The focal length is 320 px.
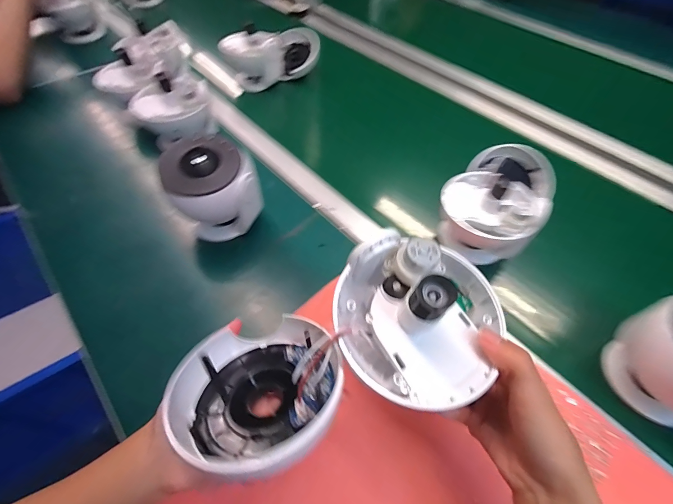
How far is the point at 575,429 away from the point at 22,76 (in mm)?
1082

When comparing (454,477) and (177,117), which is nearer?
(454,477)

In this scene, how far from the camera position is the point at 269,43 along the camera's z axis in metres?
0.65

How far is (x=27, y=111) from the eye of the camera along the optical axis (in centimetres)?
62.9

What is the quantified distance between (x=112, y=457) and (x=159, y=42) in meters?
0.71

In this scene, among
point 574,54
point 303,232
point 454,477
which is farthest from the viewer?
point 574,54

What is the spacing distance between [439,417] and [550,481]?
11.7 centimetres

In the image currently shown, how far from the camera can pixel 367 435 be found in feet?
1.03

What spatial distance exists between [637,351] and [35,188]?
838 mm

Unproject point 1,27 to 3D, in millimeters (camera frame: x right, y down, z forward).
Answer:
(-643, -433, 620)

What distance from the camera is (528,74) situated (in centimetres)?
134.3

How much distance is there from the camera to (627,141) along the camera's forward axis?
117.2 cm

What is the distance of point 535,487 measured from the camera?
203mm

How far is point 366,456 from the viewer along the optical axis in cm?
30.7

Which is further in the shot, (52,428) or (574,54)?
(574,54)

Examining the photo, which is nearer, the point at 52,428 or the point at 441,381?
the point at 441,381

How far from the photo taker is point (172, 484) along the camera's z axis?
22.4cm

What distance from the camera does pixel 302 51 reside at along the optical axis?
75.8 cm

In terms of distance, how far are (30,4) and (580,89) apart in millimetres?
1676

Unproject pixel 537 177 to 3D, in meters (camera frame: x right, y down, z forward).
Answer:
(0.311, -0.115, 0.498)

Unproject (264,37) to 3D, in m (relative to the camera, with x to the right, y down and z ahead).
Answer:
(-0.150, -0.447, 0.671)

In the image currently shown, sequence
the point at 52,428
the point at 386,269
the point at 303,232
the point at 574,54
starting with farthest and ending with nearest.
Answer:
the point at 574,54, the point at 52,428, the point at 303,232, the point at 386,269

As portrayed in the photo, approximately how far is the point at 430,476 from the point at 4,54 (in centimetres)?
99.4
